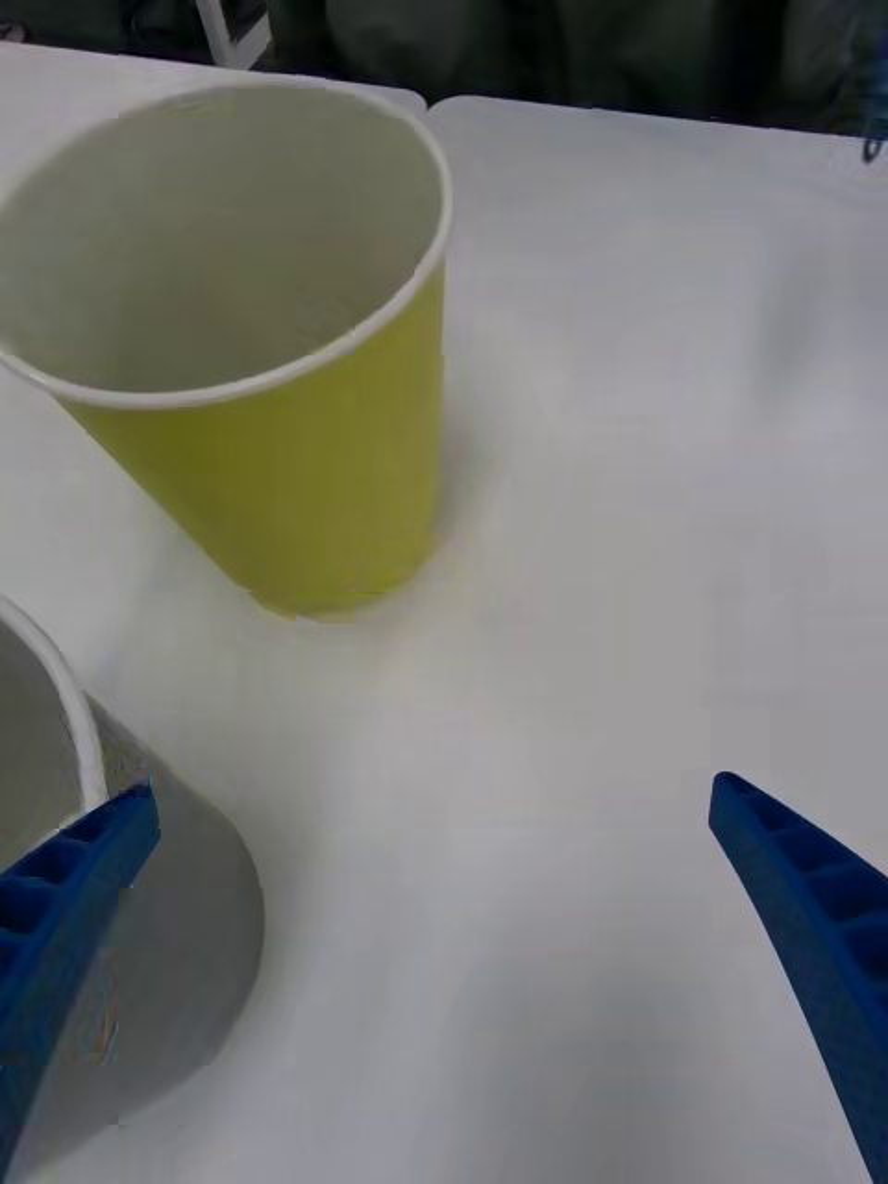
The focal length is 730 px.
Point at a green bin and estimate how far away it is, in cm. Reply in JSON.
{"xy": [296, 463], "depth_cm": 31.2}
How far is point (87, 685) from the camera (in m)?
0.454
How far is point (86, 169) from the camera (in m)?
0.356
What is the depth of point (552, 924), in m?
0.372
